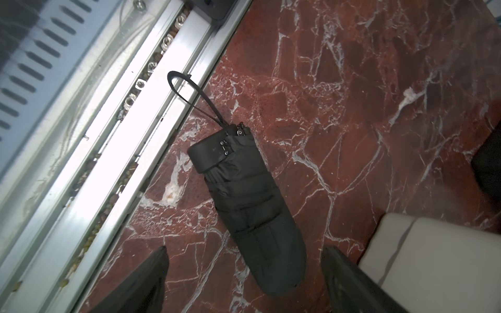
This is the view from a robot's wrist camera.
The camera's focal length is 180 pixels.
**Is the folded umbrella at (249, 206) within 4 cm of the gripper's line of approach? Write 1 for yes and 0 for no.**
1

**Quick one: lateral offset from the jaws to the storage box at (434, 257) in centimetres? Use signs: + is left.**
-18.7

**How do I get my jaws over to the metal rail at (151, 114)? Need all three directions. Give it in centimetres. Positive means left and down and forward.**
[9.3, -4.4, 10.5]

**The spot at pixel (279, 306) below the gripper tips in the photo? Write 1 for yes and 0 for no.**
1

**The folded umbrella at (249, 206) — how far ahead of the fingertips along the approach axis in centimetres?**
5.7

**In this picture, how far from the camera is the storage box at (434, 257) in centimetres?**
17.6

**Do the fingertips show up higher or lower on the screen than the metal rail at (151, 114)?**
lower

